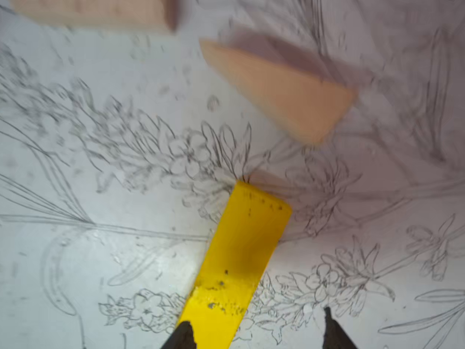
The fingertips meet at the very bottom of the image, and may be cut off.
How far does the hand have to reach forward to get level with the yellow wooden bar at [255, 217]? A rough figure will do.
4 centimeters
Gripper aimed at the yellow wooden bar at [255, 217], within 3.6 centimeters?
yes
